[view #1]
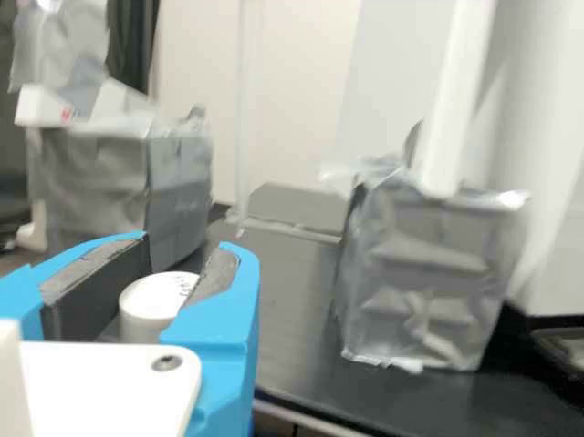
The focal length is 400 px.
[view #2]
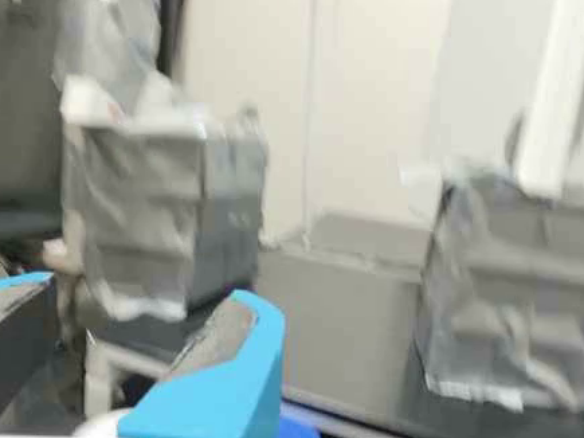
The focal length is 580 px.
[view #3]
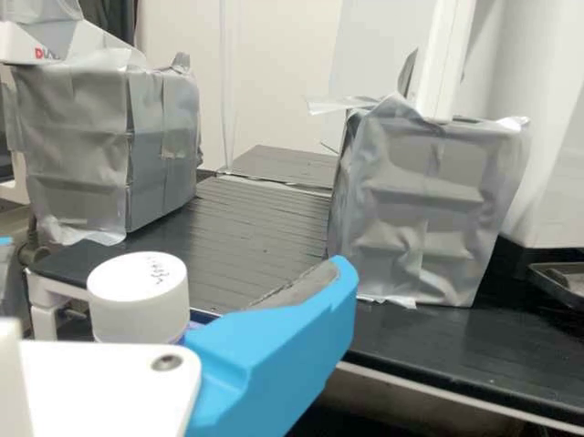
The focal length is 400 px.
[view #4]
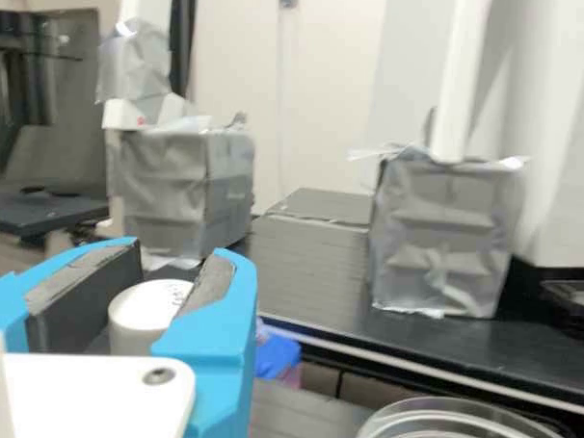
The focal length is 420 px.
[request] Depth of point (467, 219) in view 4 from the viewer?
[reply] 29.4 cm.
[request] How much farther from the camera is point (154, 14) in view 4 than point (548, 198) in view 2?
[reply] 8.2 cm.
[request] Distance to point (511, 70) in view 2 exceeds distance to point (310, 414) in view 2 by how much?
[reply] 17.6 cm.
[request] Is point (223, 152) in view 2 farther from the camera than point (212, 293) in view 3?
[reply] Yes.
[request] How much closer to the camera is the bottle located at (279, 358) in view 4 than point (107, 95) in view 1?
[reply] 5.2 cm.
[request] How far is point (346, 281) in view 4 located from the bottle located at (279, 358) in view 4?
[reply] 11.7 cm.
